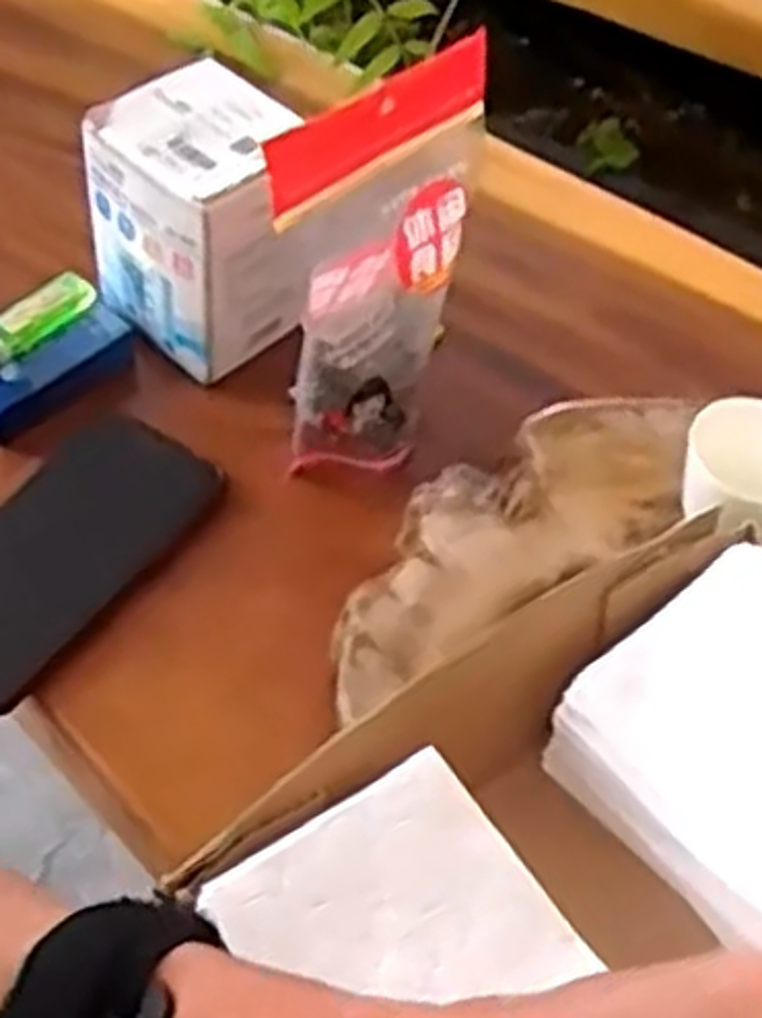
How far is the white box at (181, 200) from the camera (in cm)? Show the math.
Opposite edges: (203, 57), (201, 384)
True size: about 16.4 cm
Apparent size = sqrt((203 - 201)^2 + (384 - 57)^2) = 327 px
Focal length: about 1330 px
Depth = focal length * true size / apparent size = 1330 * 16.4 / 327 = 66.7 cm
